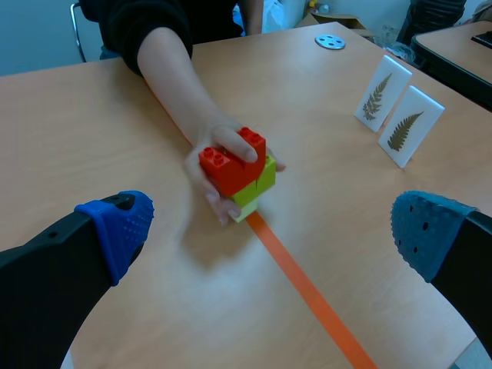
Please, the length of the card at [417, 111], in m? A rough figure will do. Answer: Around 0.10 m long.
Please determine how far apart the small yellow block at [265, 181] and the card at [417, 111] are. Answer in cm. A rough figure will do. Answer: I'd say 25 cm.
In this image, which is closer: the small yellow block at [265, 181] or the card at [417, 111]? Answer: The small yellow block is nearer.
